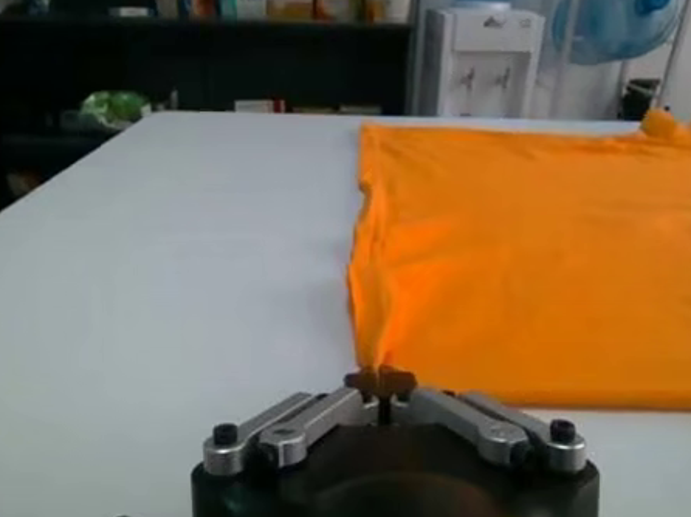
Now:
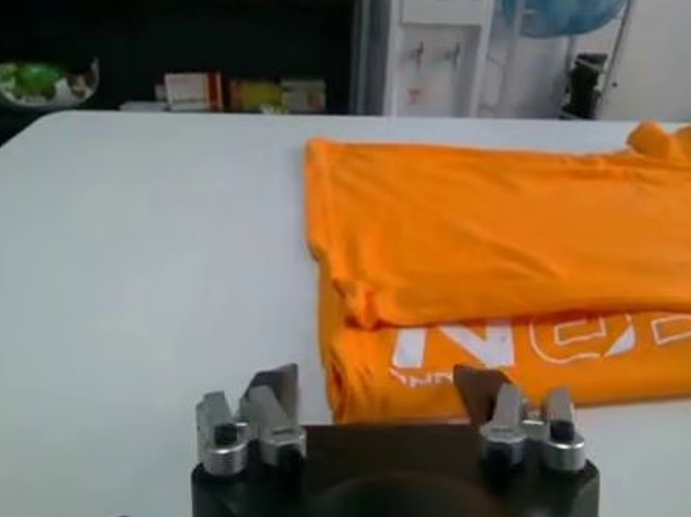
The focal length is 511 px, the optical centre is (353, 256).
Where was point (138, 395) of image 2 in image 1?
[229, 279]
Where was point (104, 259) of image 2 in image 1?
[199, 204]
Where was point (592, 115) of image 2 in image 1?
hidden
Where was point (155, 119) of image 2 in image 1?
[232, 118]
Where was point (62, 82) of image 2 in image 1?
[147, 107]
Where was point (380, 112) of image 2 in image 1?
hidden
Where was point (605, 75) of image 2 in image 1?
[656, 99]
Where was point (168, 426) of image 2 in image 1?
[250, 295]
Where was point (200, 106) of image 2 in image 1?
hidden
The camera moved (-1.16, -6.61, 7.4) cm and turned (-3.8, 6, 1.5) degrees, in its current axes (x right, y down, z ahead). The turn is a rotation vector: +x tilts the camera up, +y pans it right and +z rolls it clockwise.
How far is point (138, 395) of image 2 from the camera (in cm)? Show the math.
Same point in image 1: (229, 279)
Lens distortion: small
With the camera's turn undone = (229, 279) rotated by (3.8, -6, -1.5) degrees = (171, 249)
Parallax in y = 249 - 395 = -146 px
Pixels from centre = 249 - 256 = -7 px
Depth = (focal length * move down - pixels from centre * move ahead) / parallax = (511 * (-6.61) - (-7) * 7.4) / (-146) = (-3377.71 - (-51.8)) / (-146) = -3325.91 / (-146) = 22.8 cm
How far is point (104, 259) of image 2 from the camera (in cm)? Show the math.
Same point in image 1: (199, 204)
Lens distortion: small
With the camera's turn undone = (199, 204) rotated by (3.8, -6, -1.5) degrees = (135, 172)
Parallax in y = 172 - 259 = -87 px
Pixels from centre = 172 - 256 = -84 px
Depth = (focal length * move down - pixels from centre * move ahead) / parallax = (511 * (-6.61) - (-84) * 7.4) / (-87) = (-3377.71 - (-621.6)) / (-87) = -2756.11 / (-87) = 31.7 cm
